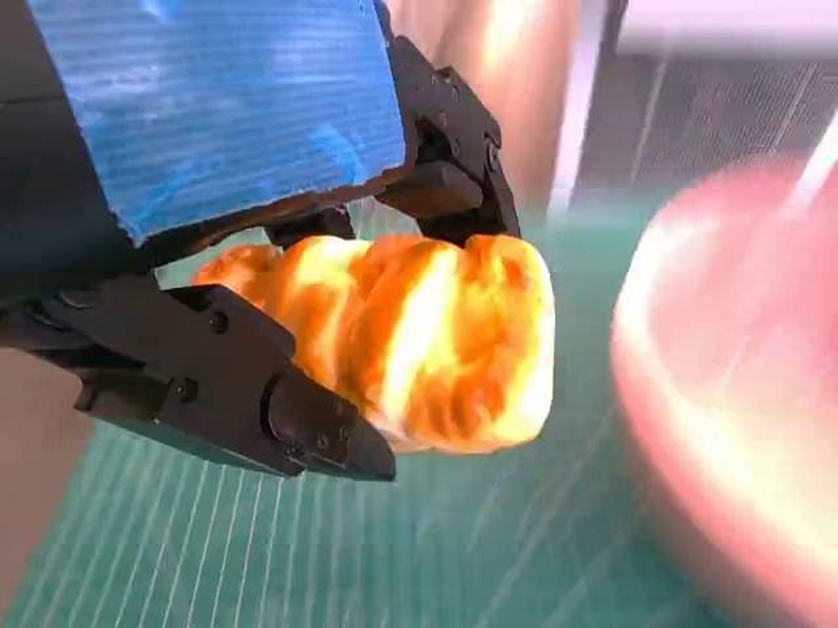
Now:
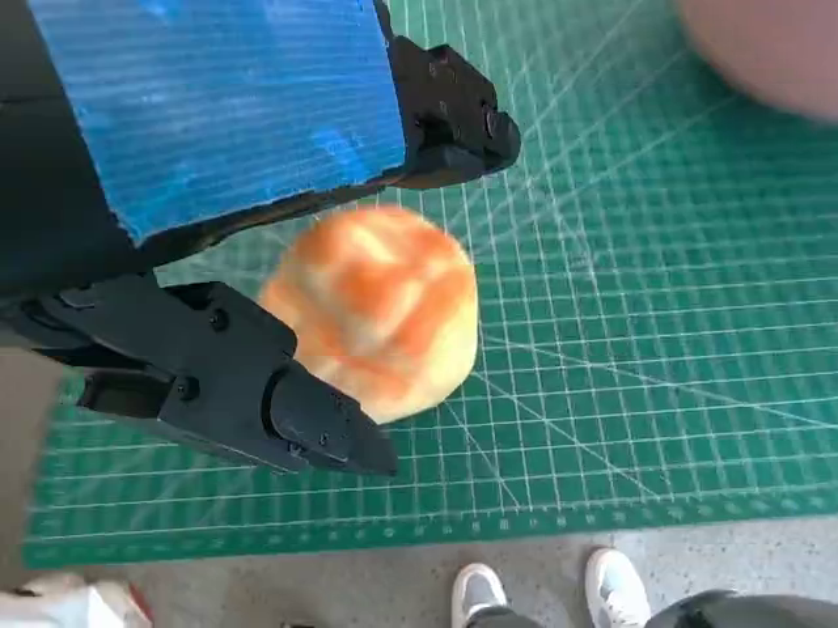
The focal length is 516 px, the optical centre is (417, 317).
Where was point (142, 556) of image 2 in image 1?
out of view
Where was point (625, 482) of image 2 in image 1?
out of view
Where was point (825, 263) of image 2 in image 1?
out of view
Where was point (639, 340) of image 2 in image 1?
out of view
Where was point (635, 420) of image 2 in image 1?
out of view
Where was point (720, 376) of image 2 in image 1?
out of view
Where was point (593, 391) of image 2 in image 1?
out of view
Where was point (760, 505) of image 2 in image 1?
out of view
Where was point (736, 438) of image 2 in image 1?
out of view
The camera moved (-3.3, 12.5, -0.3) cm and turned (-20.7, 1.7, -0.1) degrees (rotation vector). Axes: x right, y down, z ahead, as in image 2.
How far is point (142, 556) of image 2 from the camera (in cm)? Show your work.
Match in image 1: out of view, so can't triangulate
Depth ≈ 16.7 cm
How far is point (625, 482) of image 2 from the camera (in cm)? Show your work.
Match in image 1: out of view, so can't triangulate
Depth ≈ 17.5 cm
